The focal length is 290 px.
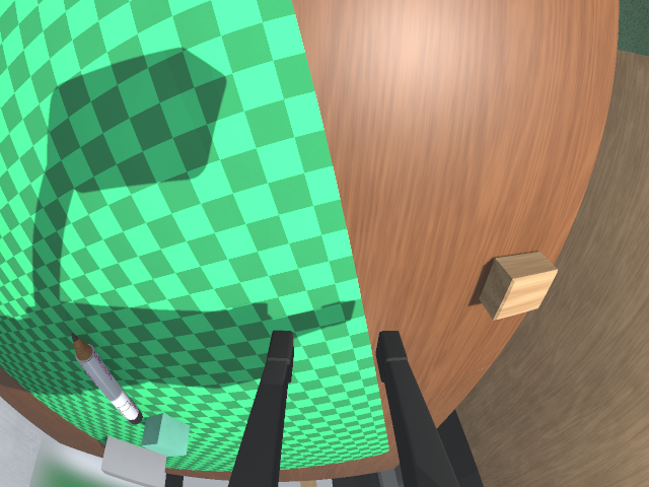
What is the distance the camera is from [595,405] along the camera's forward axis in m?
0.208

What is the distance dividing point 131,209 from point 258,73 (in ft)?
0.246

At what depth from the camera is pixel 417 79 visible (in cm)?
8.9

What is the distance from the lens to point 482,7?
0.072 metres

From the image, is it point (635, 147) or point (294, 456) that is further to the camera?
point (294, 456)

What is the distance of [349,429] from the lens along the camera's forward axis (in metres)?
0.254

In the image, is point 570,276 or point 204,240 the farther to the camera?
point 570,276

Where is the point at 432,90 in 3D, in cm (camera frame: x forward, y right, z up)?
(9.1, 4.0, 5.6)

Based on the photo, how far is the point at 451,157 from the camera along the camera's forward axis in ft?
0.352

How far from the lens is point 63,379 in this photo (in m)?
0.178

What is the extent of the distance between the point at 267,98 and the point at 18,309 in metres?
0.234

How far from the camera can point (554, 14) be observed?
7.0cm

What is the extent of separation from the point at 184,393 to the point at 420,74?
0.811 feet

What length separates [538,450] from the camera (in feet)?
0.924

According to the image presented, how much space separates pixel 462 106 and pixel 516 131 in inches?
1.26

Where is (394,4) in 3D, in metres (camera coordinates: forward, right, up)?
(0.073, 0.024, 0.081)

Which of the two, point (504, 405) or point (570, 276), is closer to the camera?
point (570, 276)

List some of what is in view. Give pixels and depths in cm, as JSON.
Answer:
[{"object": "block", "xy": [517, 284], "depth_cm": 12.6}, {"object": "marker", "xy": [104, 379], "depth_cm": 15.3}]
